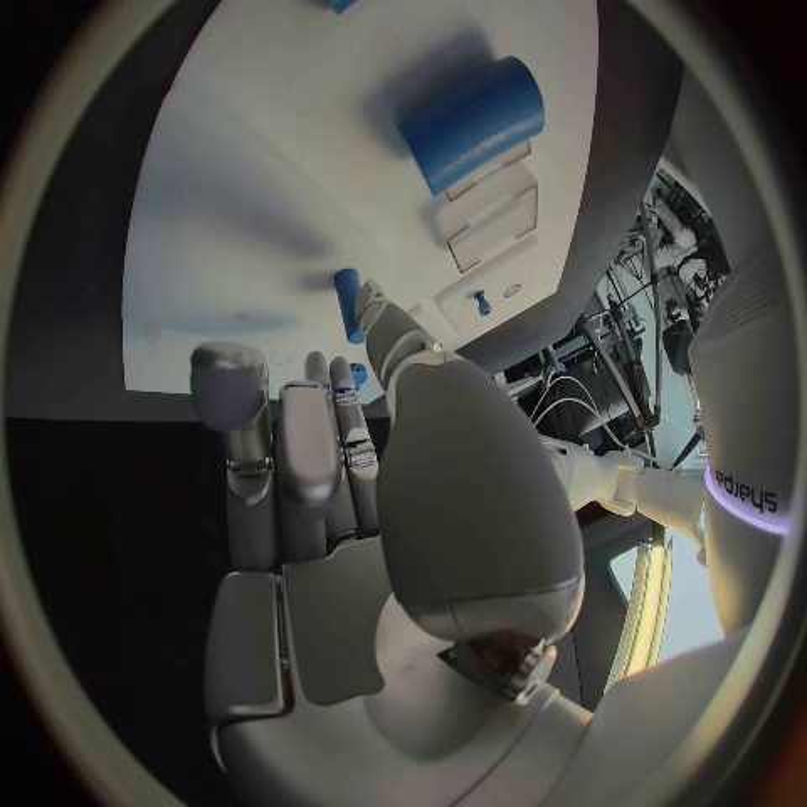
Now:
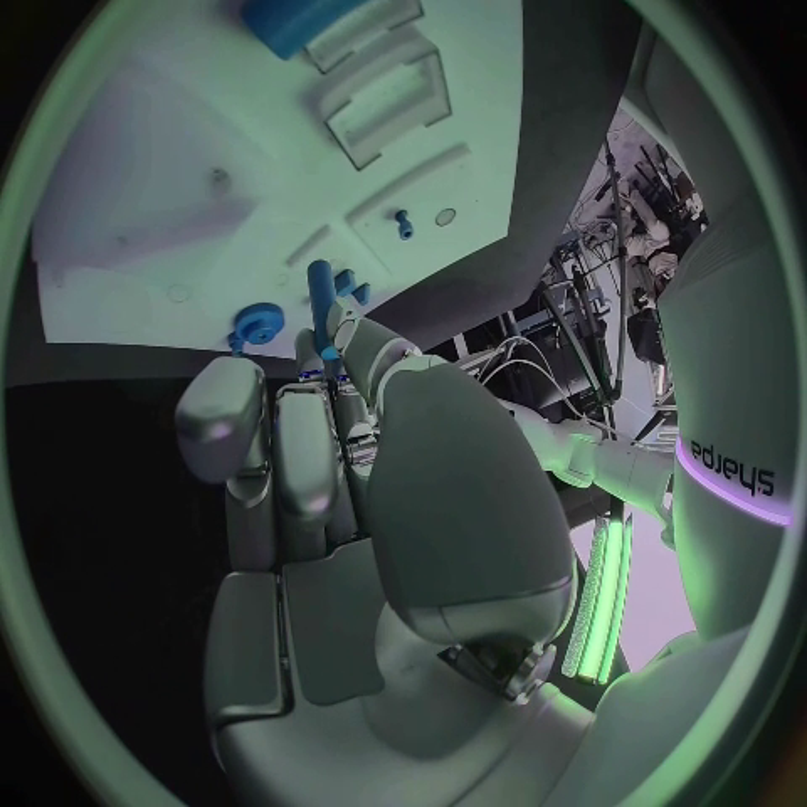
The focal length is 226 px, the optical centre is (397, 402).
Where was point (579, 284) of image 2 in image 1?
[615, 314]
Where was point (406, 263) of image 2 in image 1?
[474, 325]
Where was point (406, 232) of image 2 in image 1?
[485, 311]
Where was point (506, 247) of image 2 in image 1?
[555, 300]
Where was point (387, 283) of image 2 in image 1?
[455, 341]
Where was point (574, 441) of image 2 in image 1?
[618, 472]
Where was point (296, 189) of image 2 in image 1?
[403, 279]
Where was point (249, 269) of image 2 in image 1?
[346, 339]
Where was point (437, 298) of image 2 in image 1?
[492, 346]
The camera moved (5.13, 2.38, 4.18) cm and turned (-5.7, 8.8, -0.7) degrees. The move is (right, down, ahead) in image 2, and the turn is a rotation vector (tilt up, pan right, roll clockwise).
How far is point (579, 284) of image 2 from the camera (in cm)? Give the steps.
Match in image 1: (615, 314)
Lens distortion: too large to triangulate
Depth ≈ 56.1 cm
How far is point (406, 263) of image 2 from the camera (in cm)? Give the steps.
Match in image 1: (474, 325)
Lens distortion: too large to triangulate
Depth ≈ 25.8 cm
